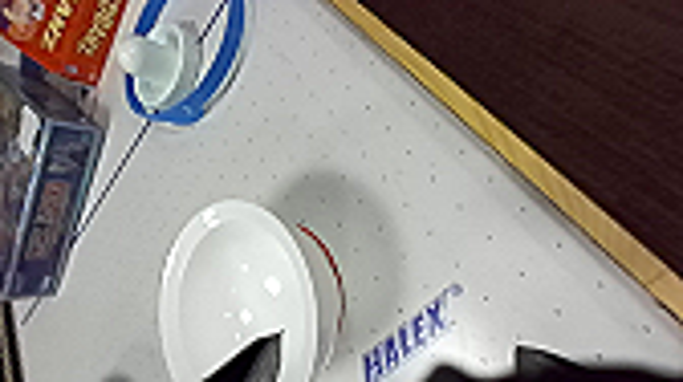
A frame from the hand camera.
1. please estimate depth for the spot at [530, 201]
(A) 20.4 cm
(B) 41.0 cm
A
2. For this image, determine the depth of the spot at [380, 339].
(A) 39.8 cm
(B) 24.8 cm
B
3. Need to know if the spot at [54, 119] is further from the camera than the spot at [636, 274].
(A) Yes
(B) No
A
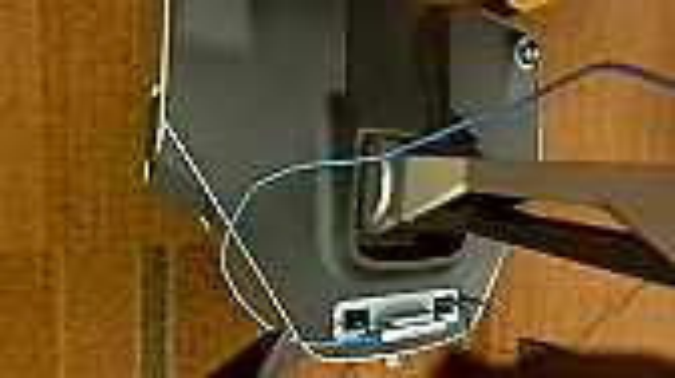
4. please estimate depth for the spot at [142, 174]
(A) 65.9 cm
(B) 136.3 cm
A
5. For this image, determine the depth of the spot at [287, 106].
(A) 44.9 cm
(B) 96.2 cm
A
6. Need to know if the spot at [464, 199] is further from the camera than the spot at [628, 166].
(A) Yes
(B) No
A
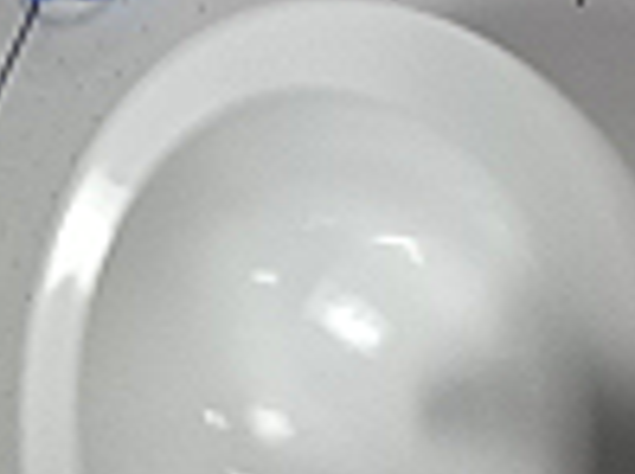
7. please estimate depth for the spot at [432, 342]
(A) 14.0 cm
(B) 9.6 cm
A
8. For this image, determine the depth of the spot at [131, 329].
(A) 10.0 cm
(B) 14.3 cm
B
